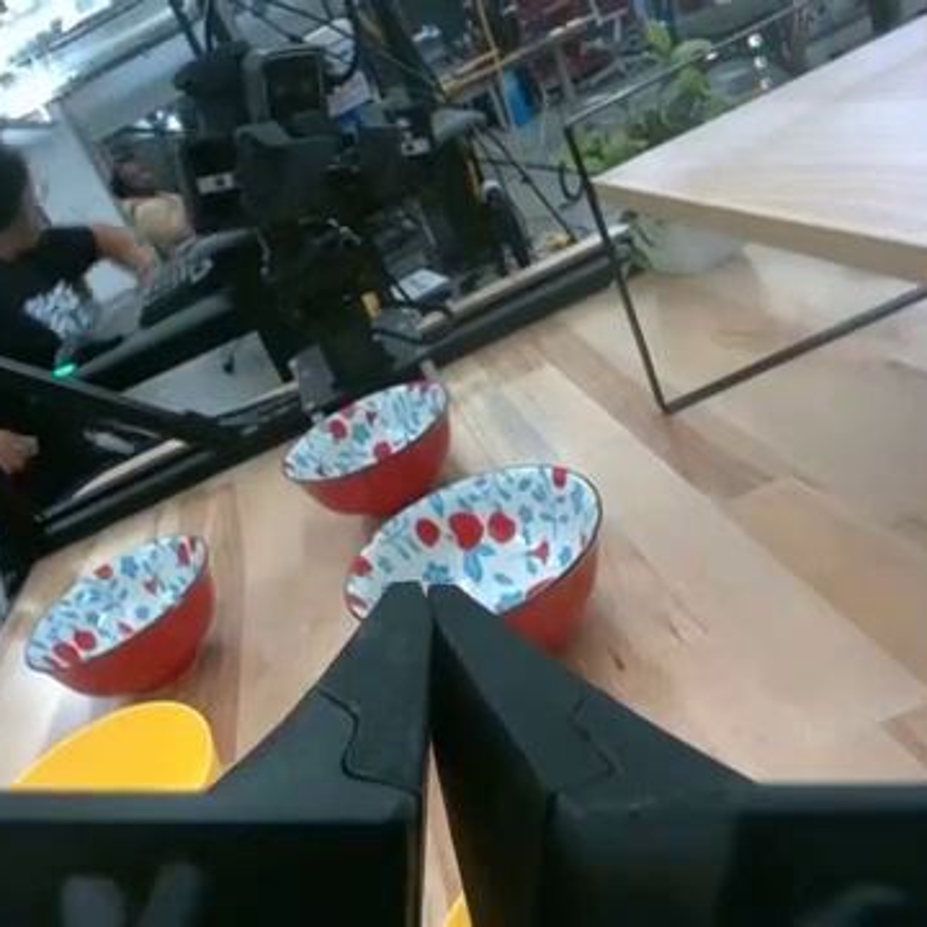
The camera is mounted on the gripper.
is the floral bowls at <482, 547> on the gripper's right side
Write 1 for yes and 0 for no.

1

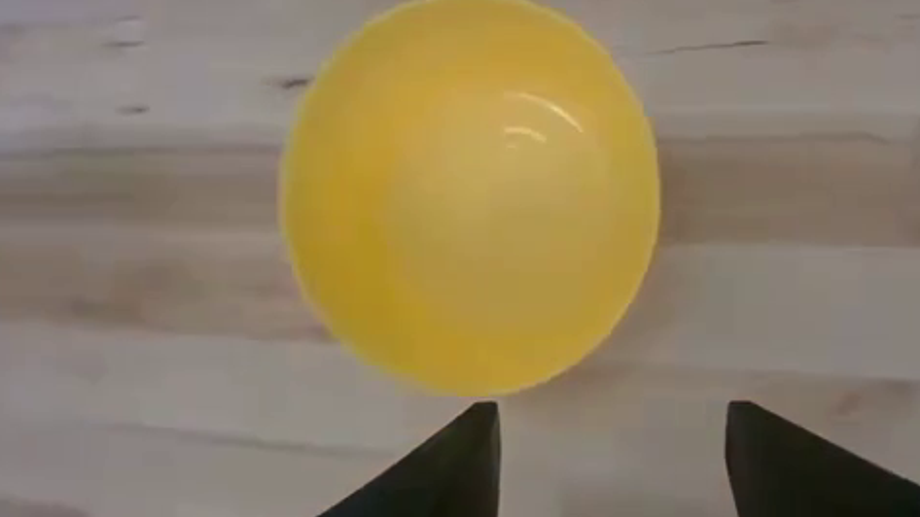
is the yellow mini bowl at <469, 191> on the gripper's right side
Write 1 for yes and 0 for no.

0

